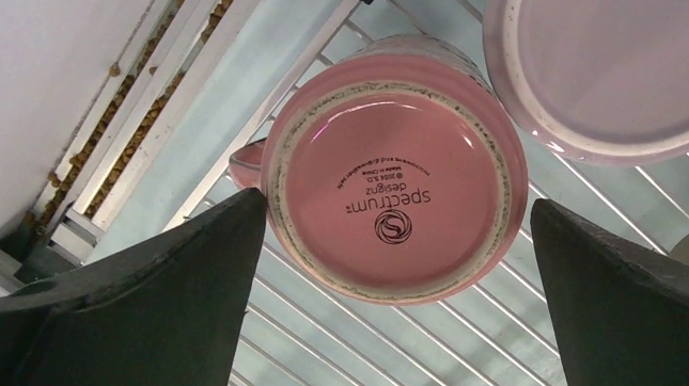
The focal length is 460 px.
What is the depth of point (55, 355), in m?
0.064
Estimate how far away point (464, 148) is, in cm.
13.4
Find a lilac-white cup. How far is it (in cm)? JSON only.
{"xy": [641, 14], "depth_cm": 14.9}
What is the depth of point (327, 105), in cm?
13.4
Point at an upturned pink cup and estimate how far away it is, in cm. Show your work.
Location: (396, 195)
Edge pixels: (329, 68), (459, 291)
Apparent size = √((459 − 329)² + (291 − 68)²) = 258 px
True size ≈ 8.2 cm
Depth = focal length × true size ÷ apparent size = 460 × 8.2 ÷ 258 = 14.6 cm
